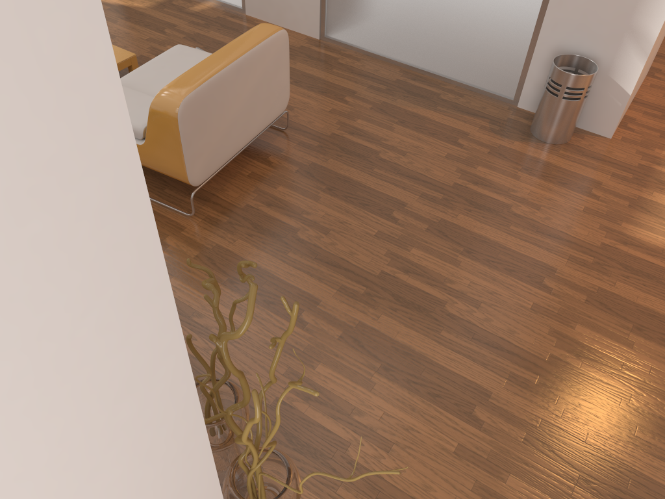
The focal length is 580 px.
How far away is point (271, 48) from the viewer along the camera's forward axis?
9.50 feet

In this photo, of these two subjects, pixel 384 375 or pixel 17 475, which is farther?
pixel 384 375

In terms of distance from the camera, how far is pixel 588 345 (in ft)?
7.90

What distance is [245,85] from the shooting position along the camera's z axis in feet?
9.20

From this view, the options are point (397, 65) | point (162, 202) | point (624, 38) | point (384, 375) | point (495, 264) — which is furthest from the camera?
point (397, 65)

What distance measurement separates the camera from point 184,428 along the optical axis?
867mm

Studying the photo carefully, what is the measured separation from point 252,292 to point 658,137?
131 inches

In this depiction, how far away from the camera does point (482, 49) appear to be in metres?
3.65

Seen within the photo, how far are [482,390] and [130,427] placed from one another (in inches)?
69.0

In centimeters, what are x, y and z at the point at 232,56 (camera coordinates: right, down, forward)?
(-46, -90, 268)

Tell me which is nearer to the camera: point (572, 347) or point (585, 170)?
point (572, 347)

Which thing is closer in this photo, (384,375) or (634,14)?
(384,375)

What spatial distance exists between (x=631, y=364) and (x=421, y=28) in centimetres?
249

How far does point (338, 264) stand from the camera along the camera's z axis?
2683 mm

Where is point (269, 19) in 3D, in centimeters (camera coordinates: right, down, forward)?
(-48, -177, 444)

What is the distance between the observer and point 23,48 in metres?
0.41

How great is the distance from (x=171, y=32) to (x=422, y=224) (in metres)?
2.61

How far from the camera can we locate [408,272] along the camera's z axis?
2.66 meters

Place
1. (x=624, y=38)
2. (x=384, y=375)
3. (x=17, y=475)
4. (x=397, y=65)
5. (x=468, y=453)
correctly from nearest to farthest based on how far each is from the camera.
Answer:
1. (x=17, y=475)
2. (x=468, y=453)
3. (x=384, y=375)
4. (x=624, y=38)
5. (x=397, y=65)

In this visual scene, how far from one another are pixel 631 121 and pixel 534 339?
200 cm

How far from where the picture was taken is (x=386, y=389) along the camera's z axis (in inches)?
87.7

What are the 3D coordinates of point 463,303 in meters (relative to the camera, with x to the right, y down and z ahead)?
(0.58, 0.24, 2.55)

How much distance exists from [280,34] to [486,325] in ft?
5.75
